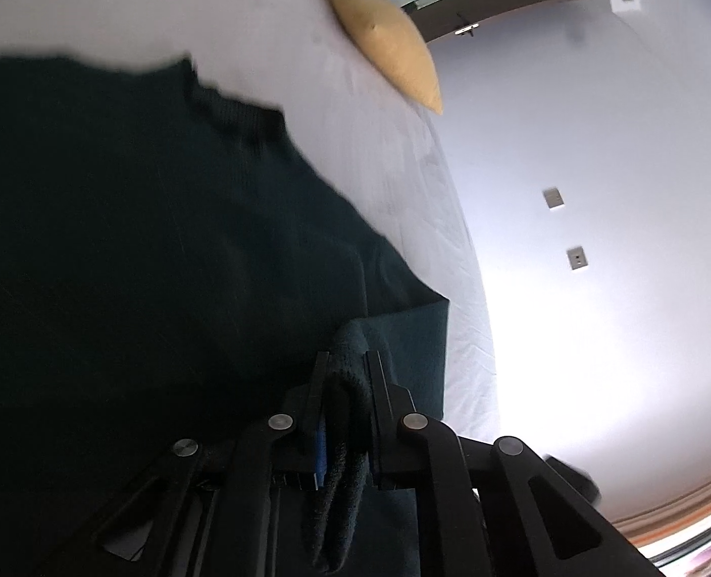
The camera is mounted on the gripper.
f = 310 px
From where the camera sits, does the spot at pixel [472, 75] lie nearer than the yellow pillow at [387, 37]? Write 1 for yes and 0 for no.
0
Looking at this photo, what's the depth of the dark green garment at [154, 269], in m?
Estimated at 0.148 m.
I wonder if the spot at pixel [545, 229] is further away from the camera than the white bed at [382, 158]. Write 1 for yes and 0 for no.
1
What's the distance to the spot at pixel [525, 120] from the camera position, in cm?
Estimated at 155.6 cm.
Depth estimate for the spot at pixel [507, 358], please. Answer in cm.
The camera is 155.3 cm from the spot at pixel [507, 358].
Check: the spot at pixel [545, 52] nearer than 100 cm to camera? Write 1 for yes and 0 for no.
0
